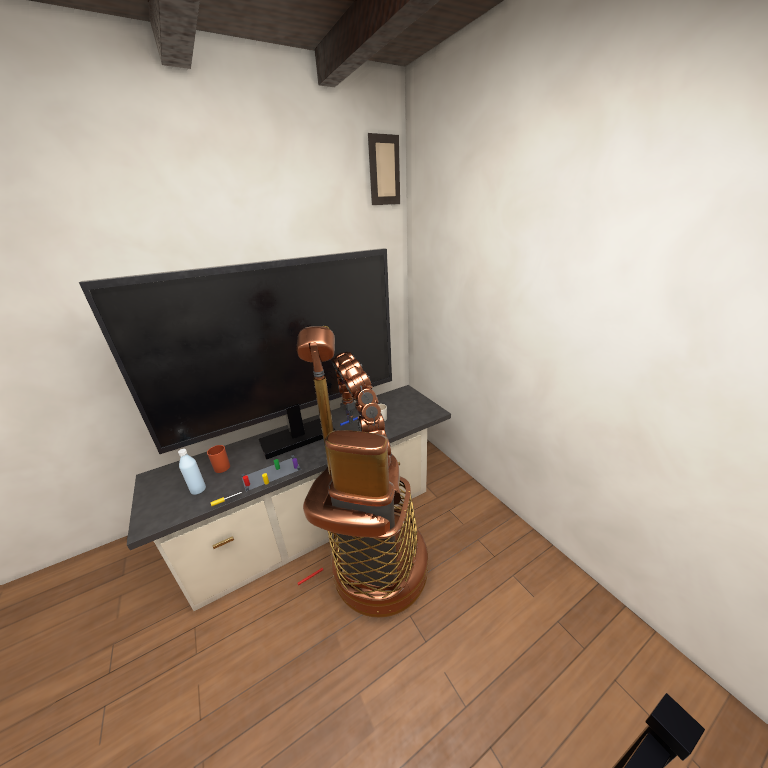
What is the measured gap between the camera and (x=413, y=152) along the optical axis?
2173 millimetres

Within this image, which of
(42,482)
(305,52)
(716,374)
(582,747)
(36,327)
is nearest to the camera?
(716,374)

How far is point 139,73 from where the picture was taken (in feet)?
4.882

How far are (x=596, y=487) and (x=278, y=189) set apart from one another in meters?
2.433

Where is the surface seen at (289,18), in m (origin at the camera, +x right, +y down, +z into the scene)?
(-0.428, -1.656, 1.476)

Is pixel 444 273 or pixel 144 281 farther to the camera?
pixel 444 273

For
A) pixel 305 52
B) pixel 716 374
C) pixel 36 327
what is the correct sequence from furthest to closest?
pixel 305 52
pixel 36 327
pixel 716 374

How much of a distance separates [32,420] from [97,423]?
268 millimetres

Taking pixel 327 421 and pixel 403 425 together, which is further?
pixel 403 425

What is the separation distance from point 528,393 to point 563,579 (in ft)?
3.541

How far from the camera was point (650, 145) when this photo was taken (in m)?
1.144

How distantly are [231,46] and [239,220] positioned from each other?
0.775 meters

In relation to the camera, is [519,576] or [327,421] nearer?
[327,421]

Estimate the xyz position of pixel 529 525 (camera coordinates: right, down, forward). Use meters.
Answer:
(0.977, 0.950, 2.186)

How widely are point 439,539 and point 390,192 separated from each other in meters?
2.364

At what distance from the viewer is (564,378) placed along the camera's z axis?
5.491 feet

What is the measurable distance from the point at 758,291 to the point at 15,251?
293.1 cm

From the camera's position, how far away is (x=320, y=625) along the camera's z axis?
5.617 feet

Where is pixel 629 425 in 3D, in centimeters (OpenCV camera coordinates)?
(110.2, 18.6, 146.1)

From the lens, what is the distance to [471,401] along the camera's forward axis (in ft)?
7.739

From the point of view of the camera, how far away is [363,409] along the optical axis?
1483mm

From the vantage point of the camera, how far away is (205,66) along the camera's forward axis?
1.587 metres

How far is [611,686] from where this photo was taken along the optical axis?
1443 millimetres
